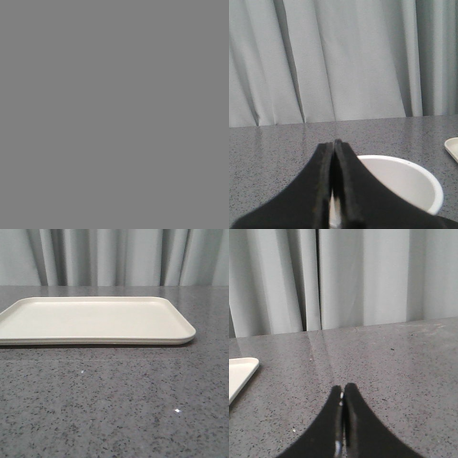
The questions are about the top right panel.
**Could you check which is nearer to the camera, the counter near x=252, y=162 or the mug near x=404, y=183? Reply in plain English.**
The mug, I think.

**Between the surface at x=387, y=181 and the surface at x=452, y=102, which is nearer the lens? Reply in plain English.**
The surface at x=387, y=181 is closest.

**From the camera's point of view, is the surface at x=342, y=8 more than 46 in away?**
no

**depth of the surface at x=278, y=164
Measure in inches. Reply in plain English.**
Maybe 16.4 in.

